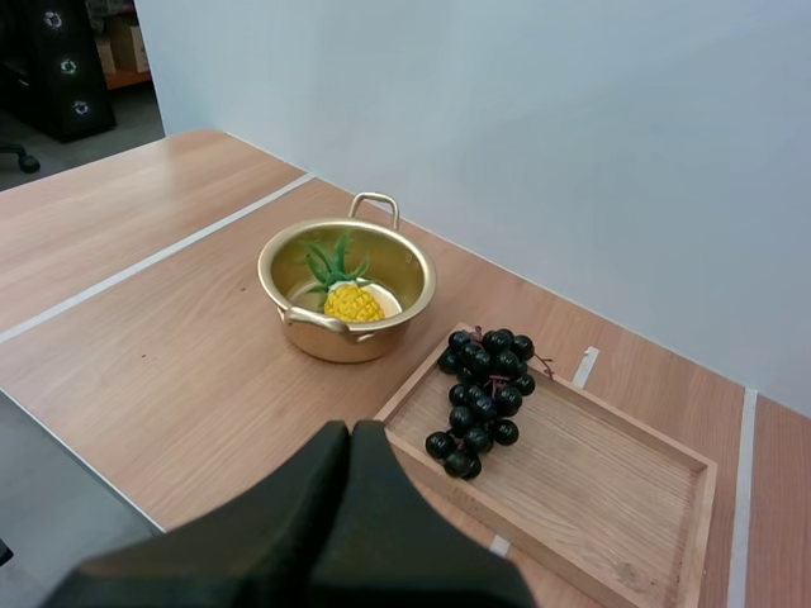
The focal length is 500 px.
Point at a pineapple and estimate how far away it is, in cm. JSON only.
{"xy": [347, 303], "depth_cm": 45.2}
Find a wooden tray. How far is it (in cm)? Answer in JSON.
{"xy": [596, 494], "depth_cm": 40.0}
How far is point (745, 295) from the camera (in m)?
0.482
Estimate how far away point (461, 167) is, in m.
0.578
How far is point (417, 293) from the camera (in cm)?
49.0
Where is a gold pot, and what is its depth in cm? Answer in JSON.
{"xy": [401, 272], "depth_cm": 52.4}
